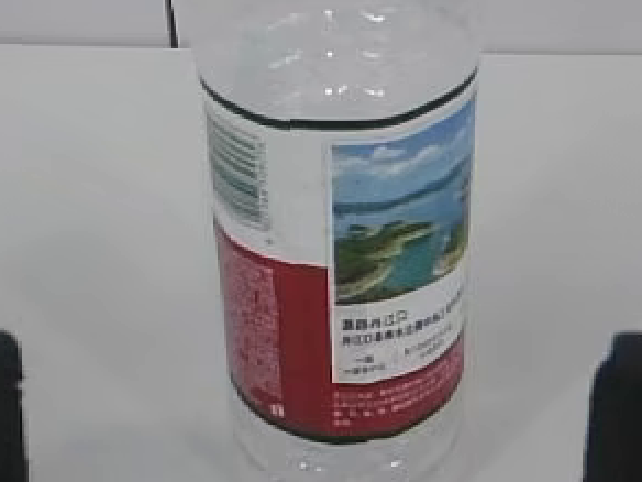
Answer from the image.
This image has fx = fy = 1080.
Between the surface at (515, 456) and the surface at (42, 199), the nearer to the camera turns out to be the surface at (515, 456).
Along the camera's viewing axis, the surface at (434, 340) is 25.7 centimetres out.
A straight line from the bottle at pixel (346, 168) to the surface at (434, 340) would be 5.8 centimetres long.
The depth at the bottle at pixel (346, 168) is 21.9 centimetres.
